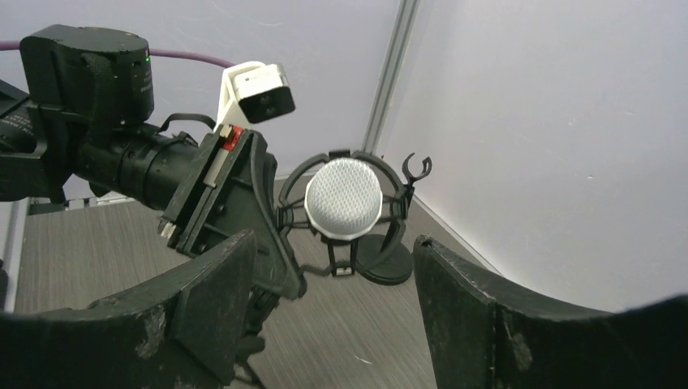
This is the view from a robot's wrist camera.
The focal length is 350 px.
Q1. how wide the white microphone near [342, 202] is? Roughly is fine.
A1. It's about 5 centimeters across.

